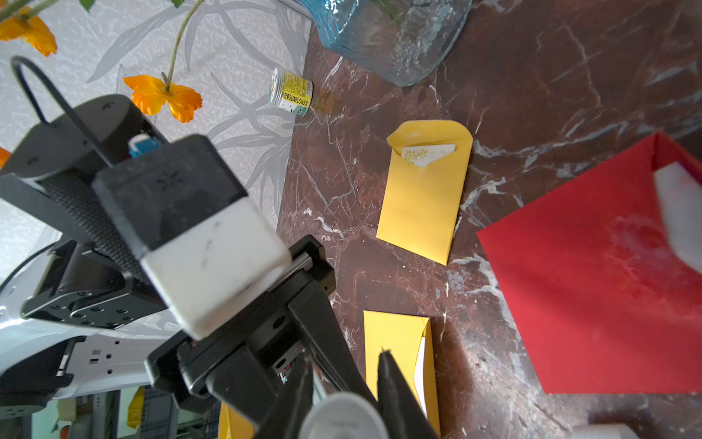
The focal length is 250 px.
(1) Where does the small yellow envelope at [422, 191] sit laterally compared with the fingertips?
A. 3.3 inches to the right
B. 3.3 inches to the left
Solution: A
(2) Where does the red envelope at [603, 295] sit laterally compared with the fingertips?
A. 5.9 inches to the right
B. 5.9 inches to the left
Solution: A
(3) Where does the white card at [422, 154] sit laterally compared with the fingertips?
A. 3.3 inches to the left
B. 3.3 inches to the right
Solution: B
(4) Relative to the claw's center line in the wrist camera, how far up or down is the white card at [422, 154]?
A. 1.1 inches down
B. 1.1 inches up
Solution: B
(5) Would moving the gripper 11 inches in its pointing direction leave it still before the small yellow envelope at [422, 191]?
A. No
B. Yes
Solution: A
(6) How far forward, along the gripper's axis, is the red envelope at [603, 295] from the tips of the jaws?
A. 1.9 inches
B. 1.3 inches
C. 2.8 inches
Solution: A
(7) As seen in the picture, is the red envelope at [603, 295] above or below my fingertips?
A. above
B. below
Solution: A
